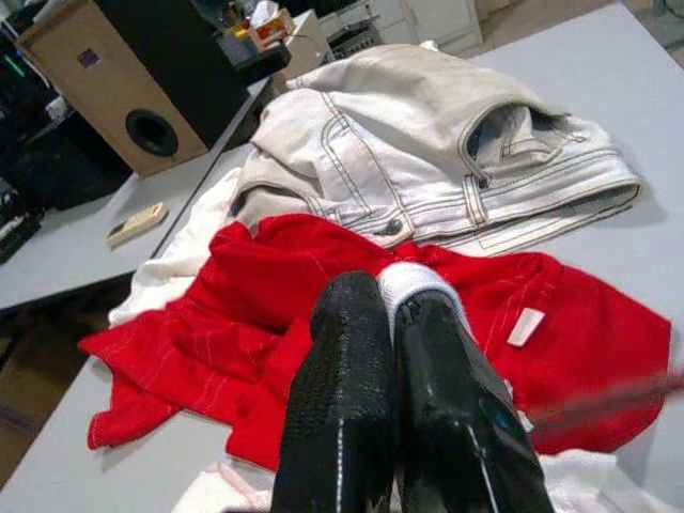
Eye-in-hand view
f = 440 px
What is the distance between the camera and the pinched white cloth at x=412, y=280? 3.1 inches
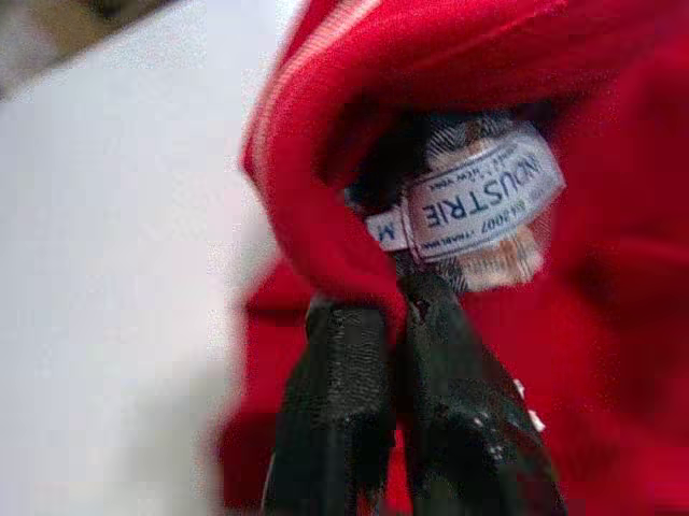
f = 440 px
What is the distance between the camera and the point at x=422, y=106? 3.4 inches
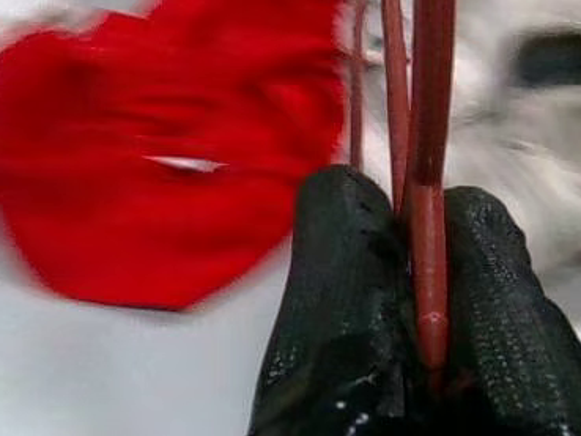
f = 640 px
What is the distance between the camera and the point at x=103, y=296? 10.5 inches
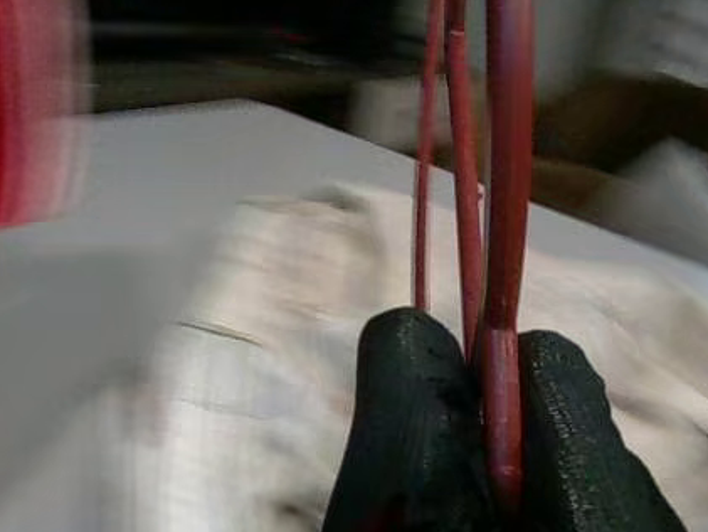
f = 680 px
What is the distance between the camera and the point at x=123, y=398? 14.6 inches
